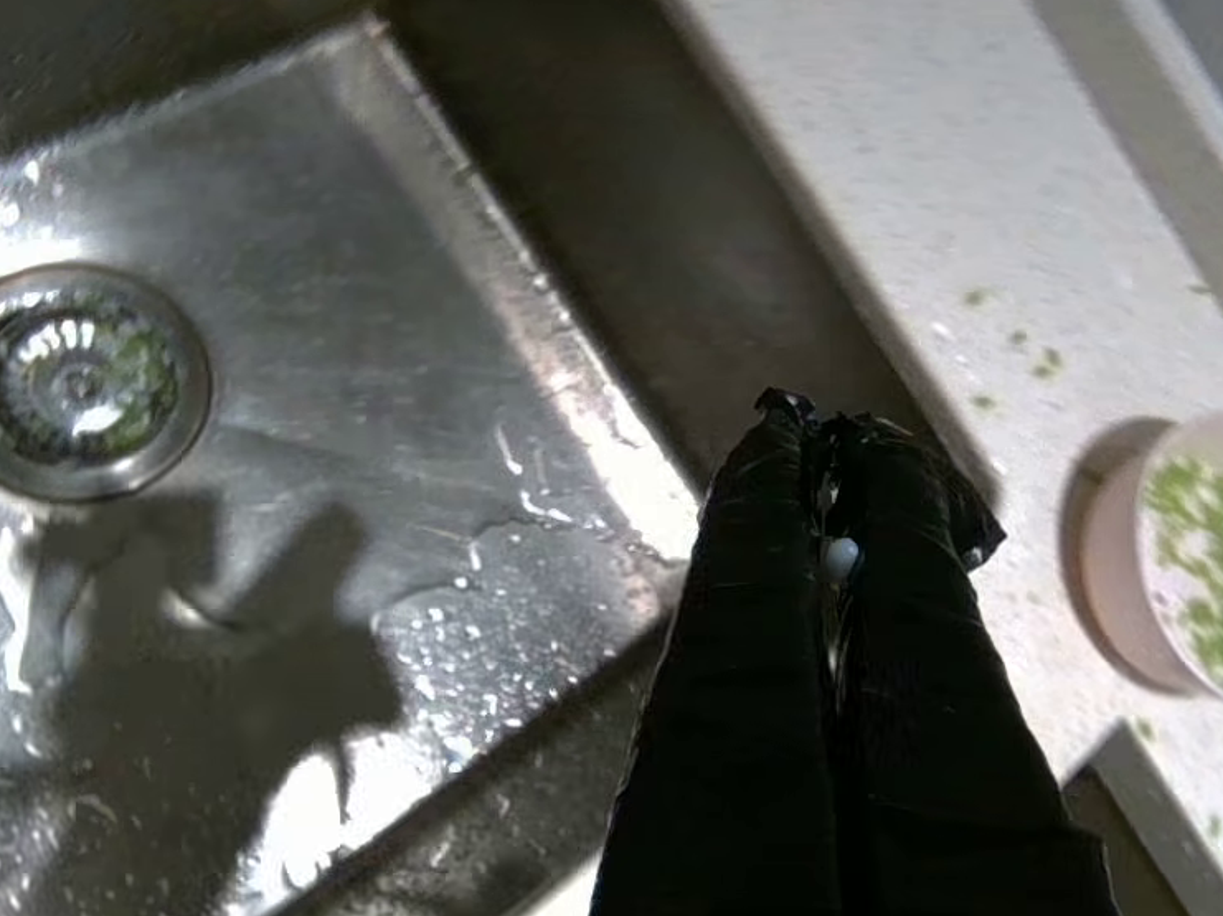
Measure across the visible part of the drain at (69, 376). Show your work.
True span ≈ 11.5 cm
Edges: (69, 264), (69, 500)
Span in pixels = 500 - 264 = 236 px
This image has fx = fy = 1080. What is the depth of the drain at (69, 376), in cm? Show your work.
Distance = focal length · true span / span in pixels = 1080 · 11.5 / 236 = 52.6 cm
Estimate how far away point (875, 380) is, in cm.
45.5
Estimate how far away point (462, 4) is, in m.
0.53
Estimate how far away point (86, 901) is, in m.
0.49
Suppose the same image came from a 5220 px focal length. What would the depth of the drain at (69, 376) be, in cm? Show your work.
Distance = focal length · true span / span in pixels = 5220 · 11.5 / 236 = 254.4 cm
